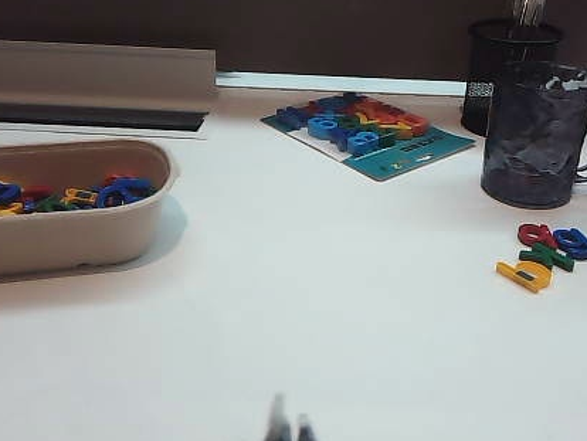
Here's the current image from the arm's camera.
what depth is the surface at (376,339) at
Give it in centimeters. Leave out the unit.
36.2
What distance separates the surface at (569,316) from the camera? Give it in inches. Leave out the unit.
14.8
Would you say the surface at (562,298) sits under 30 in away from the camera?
Yes.
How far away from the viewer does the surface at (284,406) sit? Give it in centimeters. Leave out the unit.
32.0
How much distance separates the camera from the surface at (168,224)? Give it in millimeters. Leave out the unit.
474
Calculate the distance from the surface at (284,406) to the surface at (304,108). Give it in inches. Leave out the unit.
15.8
